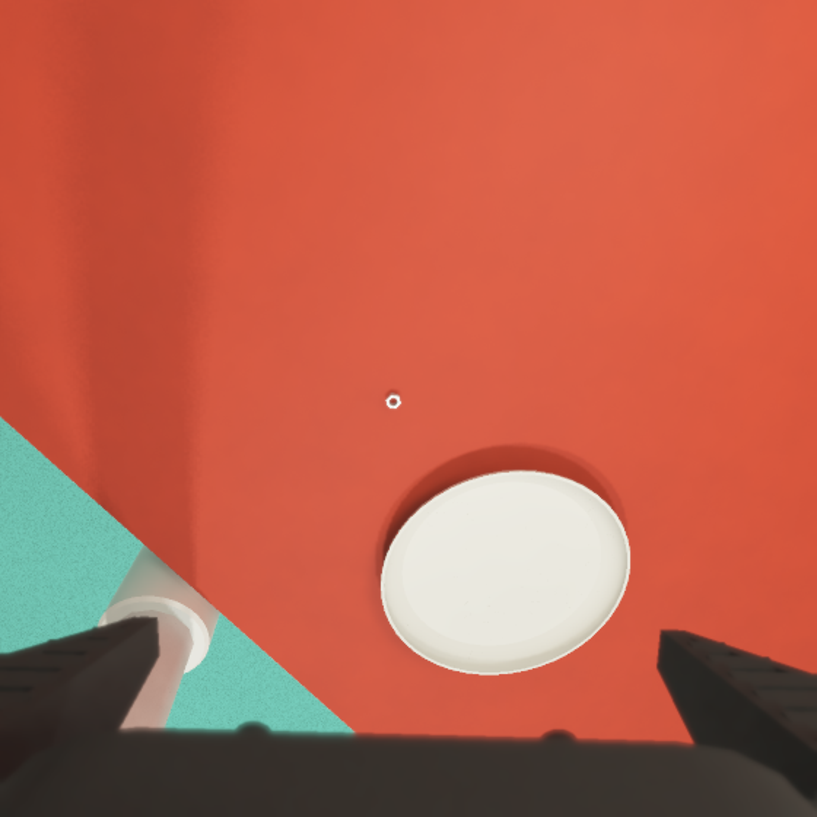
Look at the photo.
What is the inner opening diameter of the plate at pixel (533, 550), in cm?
20.4

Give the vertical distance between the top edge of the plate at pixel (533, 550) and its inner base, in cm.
1.6

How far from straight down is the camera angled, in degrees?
23

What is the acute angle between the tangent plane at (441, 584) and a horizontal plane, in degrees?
0

